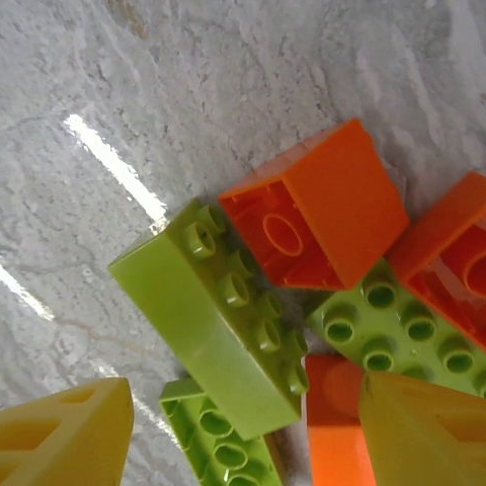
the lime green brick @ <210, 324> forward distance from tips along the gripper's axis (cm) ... 1.2
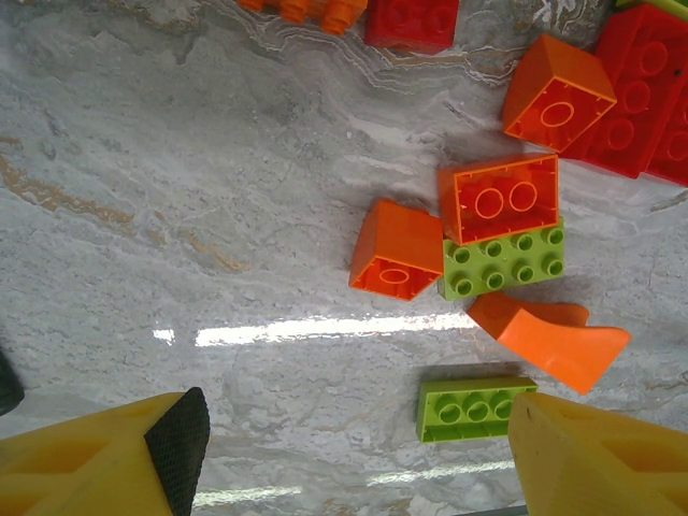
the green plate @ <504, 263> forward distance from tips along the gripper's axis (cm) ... 11.6
